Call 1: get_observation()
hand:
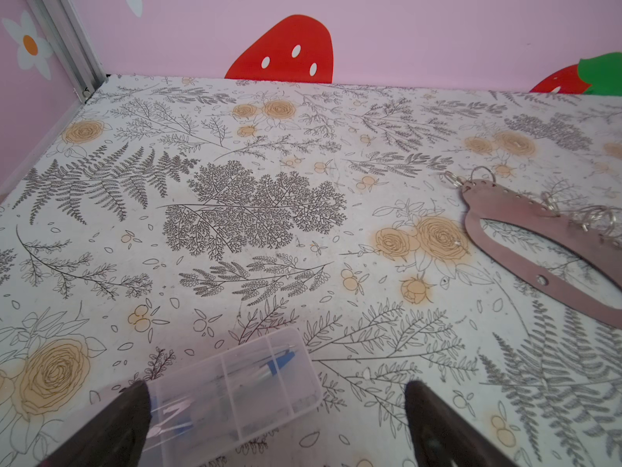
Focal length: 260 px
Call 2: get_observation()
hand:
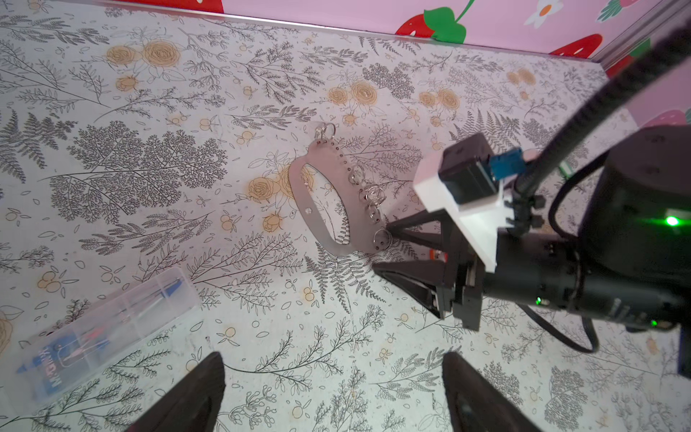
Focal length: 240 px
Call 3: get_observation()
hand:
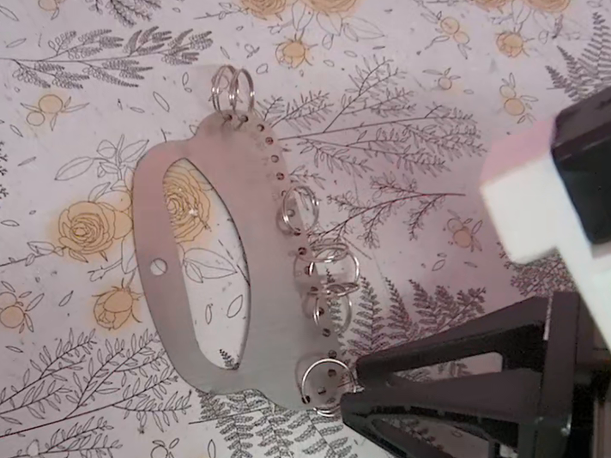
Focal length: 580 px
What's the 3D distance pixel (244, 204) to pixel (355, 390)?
approximately 10.6 cm
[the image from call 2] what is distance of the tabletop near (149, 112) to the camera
approximately 26.9 cm
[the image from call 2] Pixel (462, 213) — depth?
approximately 16.2 cm
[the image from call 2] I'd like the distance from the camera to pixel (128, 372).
approximately 19.9 cm
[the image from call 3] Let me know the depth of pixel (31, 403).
approximately 22.1 cm
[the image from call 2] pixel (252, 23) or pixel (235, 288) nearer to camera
pixel (235, 288)
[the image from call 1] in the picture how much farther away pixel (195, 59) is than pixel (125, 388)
approximately 22.8 cm
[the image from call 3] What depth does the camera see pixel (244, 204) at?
approximately 29.4 cm
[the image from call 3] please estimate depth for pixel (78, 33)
approximately 31.2 cm
